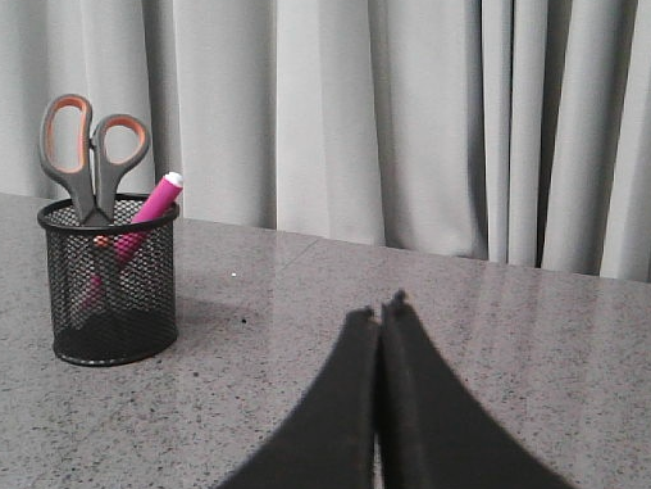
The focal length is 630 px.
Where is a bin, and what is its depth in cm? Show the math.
Location: (109, 280)
Edge pixels: (109, 226), (122, 364)
Span in pixels = √((122 − 109)² + (364 − 226)²) = 139 px
Physical span ≈ 9.6 cm
Distance from the camera = focal length × physical span ÷ span in pixels = 630 × 9.6 ÷ 139 = 43.5 cm
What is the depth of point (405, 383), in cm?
8.5
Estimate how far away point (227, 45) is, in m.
0.700
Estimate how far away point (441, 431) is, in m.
0.073
